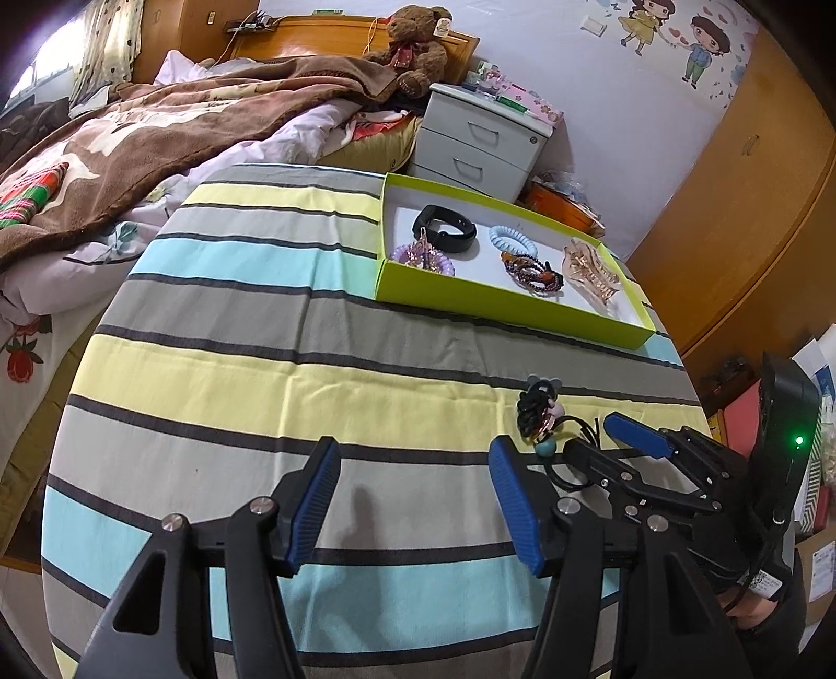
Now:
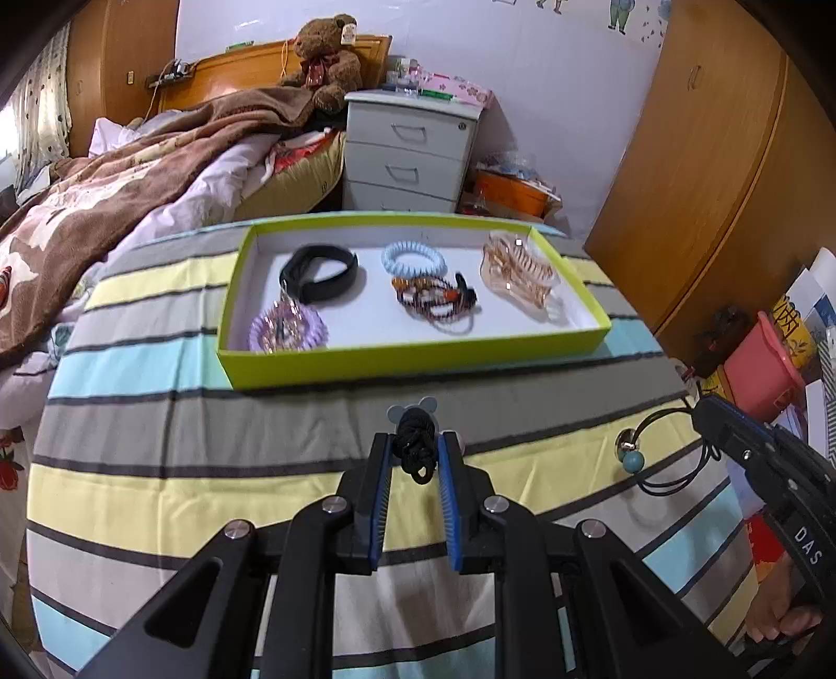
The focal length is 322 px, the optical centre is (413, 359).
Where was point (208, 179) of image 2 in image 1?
[298, 127]
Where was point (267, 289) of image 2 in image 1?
[396, 230]
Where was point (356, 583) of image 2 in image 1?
[481, 476]
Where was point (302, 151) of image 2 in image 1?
[379, 126]
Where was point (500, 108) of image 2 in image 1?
[566, 131]
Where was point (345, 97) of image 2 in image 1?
[430, 86]
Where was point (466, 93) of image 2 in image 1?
[539, 110]
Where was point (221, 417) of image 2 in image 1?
[362, 319]
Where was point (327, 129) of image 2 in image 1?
[404, 112]
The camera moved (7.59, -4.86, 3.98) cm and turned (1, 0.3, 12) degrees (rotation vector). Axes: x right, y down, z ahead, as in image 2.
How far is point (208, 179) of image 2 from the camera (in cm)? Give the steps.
Match in image 1: (298, 127)
Lens distortion: too large to triangulate
Estimated depth ≈ 46.3 cm
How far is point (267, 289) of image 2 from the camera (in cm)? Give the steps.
Match in image 1: (396, 230)
Lens distortion: too large to triangulate
Estimated depth ≈ 23.1 cm
